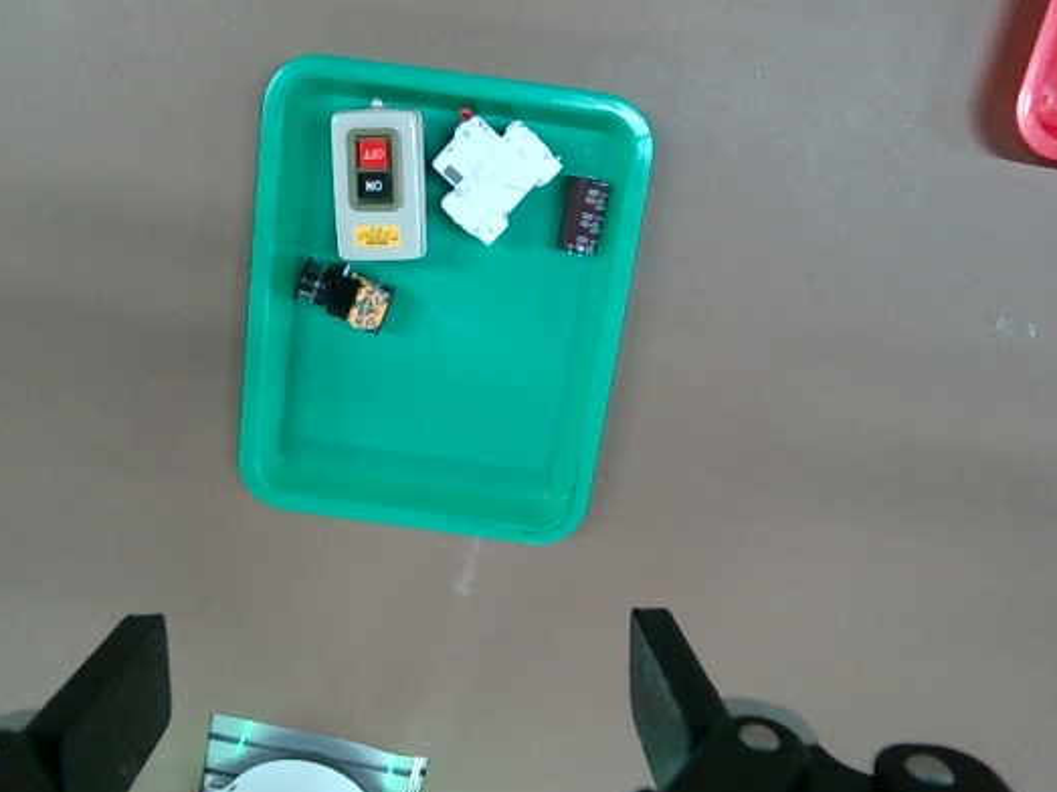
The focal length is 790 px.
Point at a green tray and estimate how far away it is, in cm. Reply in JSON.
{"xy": [453, 421], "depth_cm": 60.6}
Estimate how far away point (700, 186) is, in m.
0.554
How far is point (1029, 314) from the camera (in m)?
0.566
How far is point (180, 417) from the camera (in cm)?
61.5
